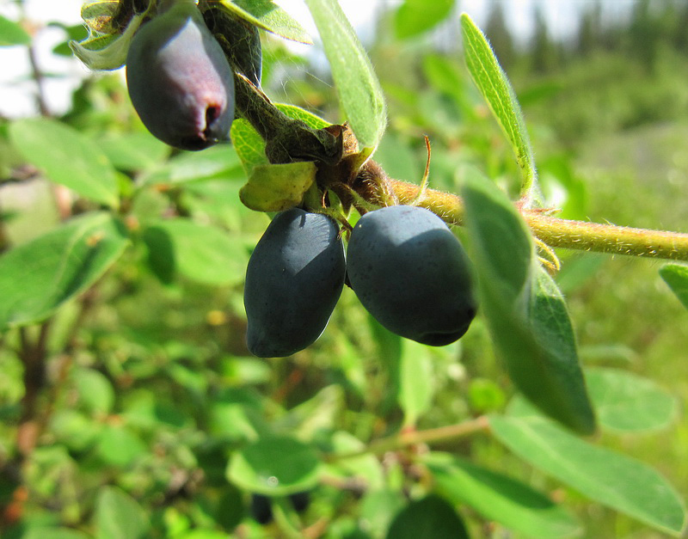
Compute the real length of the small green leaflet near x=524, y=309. 3 centimeters
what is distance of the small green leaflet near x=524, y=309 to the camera 7 centimeters
